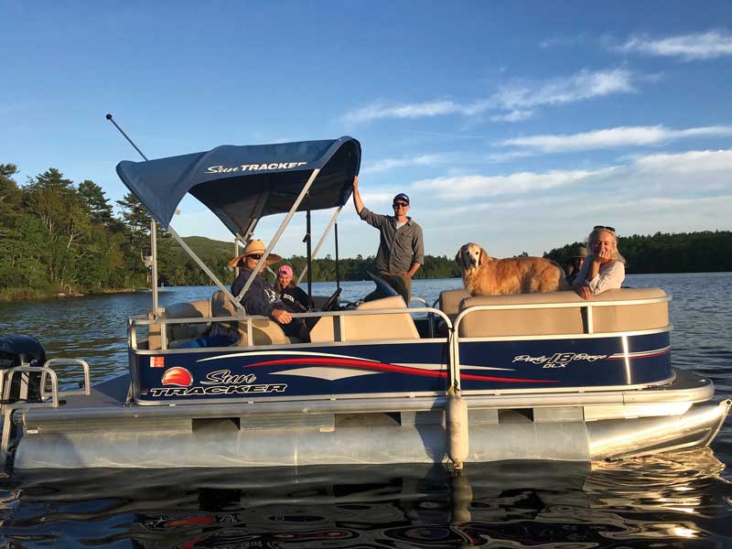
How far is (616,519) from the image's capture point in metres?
3.97

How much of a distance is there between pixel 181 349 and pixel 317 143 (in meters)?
2.31

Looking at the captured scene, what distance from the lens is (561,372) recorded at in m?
4.71

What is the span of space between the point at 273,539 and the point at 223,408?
51.5 inches

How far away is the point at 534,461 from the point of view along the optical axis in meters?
4.73

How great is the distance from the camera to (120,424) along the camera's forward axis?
486cm

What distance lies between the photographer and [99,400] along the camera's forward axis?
5285mm

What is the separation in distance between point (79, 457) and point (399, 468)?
9.51 feet

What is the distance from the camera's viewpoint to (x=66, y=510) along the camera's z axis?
14.4 ft

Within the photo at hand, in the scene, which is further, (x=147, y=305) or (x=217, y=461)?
(x=147, y=305)

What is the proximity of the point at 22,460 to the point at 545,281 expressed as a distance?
5284 mm

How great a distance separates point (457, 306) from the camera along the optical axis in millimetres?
6391

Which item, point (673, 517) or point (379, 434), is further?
point (379, 434)

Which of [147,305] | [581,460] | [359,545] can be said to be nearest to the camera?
[359,545]

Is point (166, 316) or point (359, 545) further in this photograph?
point (166, 316)

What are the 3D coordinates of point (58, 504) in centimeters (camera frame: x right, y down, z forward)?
(-259, 193, 447)

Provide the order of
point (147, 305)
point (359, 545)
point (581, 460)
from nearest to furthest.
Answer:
point (359, 545)
point (581, 460)
point (147, 305)

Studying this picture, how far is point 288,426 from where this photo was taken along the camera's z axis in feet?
15.9

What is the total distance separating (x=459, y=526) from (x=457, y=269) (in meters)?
2.73

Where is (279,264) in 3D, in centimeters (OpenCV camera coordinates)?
(-144, -16, 885)

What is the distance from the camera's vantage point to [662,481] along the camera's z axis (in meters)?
4.60

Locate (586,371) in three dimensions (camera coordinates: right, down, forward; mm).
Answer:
(1940, 851, 4688)

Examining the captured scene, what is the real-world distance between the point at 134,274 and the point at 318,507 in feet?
247
